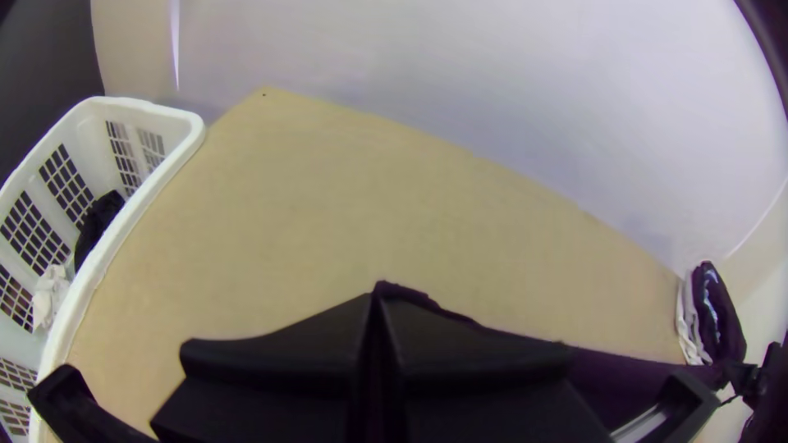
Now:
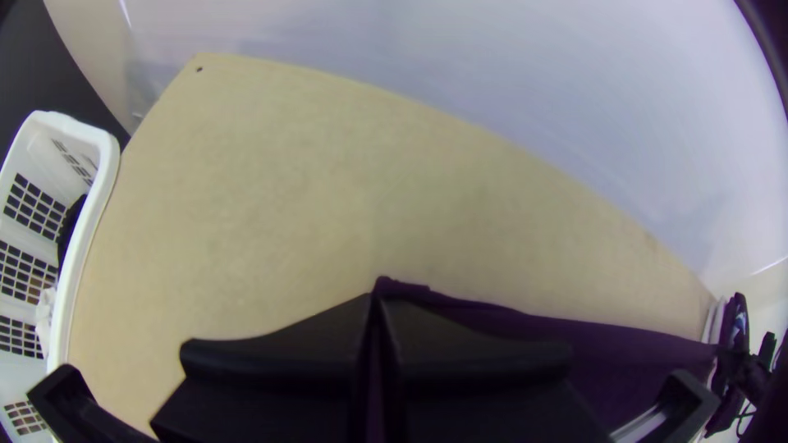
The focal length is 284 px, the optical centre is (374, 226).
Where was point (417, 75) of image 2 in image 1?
[403, 123]
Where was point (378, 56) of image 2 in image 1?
[377, 109]
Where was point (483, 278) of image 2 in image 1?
[456, 211]
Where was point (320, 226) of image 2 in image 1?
[356, 175]
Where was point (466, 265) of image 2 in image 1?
[444, 203]
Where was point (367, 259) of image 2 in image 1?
[385, 193]
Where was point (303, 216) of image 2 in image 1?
[345, 170]
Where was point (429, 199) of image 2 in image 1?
[418, 171]
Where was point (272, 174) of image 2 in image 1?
[325, 150]
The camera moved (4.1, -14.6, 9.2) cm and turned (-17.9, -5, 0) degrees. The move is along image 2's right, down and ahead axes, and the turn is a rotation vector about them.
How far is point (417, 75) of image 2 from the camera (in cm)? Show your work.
Same point in image 1: (403, 123)
Lens distortion: too large to triangulate
Estimated depth ≈ 32.7 cm
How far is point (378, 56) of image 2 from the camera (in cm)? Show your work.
Same point in image 1: (377, 109)
Lens distortion: too large to triangulate
Estimated depth ≈ 31.8 cm
